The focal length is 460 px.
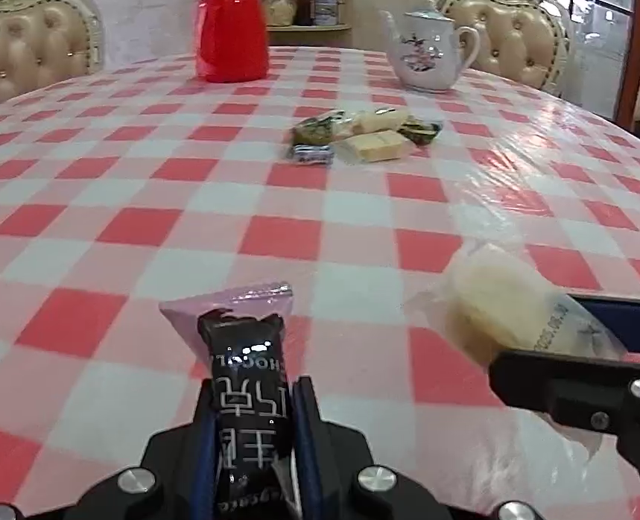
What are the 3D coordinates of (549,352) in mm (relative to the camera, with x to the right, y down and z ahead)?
(71, 27, 127)

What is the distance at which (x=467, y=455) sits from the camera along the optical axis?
0.624ft

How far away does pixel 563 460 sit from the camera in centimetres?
18.7

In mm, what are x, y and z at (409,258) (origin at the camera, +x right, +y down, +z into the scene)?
(64, -1, 322)

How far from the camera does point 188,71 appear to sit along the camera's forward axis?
873 millimetres

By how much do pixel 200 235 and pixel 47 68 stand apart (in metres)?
1.22

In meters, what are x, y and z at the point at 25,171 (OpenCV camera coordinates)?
(-0.325, -0.104, 0.432)

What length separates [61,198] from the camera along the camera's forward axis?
0.38m

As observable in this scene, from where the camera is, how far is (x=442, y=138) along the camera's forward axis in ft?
1.86

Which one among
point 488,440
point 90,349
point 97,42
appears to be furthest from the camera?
point 97,42

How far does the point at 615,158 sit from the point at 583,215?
297 millimetres

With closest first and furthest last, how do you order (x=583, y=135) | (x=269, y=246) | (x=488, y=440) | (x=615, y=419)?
(x=615, y=419) < (x=488, y=440) < (x=269, y=246) < (x=583, y=135)

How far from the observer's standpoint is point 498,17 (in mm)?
1357

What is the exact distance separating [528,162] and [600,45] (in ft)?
5.79

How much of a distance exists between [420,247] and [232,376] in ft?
0.82

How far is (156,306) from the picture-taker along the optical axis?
26.1 cm

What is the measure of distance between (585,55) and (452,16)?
822 mm

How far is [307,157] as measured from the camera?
452mm

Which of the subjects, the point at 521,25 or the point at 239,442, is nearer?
the point at 239,442

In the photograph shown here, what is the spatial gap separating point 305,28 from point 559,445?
151.1 centimetres

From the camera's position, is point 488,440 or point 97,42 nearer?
point 488,440

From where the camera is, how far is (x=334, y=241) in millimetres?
336

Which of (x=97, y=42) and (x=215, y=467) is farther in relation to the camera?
(x=97, y=42)
